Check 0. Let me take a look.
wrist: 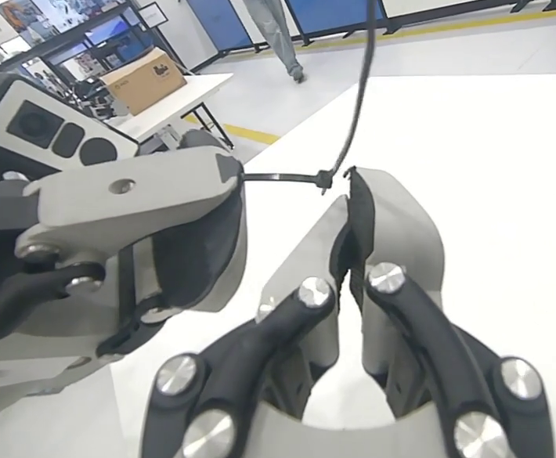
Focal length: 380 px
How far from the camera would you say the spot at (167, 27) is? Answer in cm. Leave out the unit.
473.2
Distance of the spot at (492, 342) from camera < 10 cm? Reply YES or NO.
NO
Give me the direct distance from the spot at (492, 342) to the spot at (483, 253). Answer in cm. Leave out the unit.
7.6
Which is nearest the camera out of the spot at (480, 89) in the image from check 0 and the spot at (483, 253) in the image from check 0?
spot at (483, 253) in the image from check 0
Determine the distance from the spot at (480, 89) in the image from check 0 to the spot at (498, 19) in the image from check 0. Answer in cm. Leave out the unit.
212.5
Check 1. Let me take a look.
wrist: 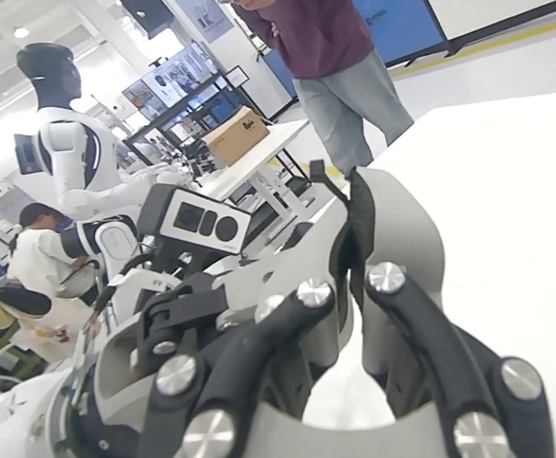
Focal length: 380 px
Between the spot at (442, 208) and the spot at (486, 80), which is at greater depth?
spot at (486, 80)
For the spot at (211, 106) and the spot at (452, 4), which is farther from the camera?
spot at (211, 106)
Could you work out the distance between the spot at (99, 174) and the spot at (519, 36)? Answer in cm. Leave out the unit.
255.3
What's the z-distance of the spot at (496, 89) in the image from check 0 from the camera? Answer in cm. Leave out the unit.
39.3
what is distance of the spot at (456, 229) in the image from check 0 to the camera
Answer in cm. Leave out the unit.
28.6
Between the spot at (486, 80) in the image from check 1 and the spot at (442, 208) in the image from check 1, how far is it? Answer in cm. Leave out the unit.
202.3
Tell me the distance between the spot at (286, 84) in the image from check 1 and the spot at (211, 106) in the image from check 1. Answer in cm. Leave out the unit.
178.5
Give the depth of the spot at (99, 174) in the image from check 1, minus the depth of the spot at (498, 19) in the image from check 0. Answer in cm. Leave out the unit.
-25.9
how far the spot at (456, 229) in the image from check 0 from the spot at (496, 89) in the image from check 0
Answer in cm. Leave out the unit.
24.5
